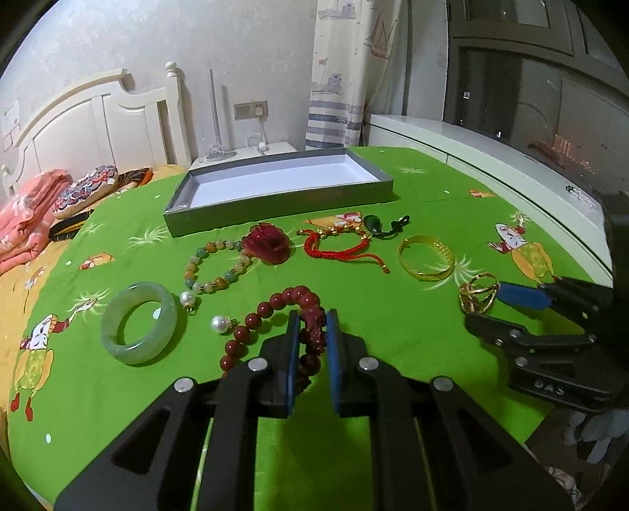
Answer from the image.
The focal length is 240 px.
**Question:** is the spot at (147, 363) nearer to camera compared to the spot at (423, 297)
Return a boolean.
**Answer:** true

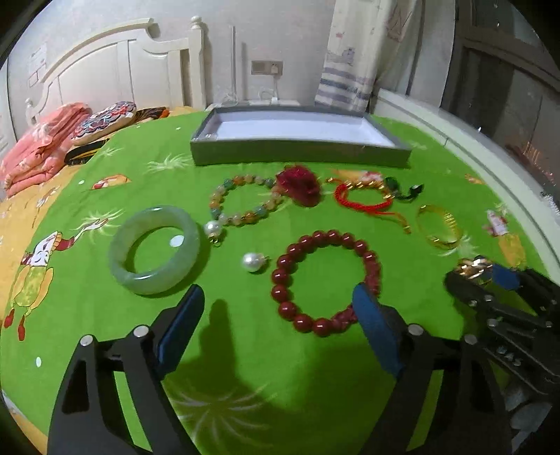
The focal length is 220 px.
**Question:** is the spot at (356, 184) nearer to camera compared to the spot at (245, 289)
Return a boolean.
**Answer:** false

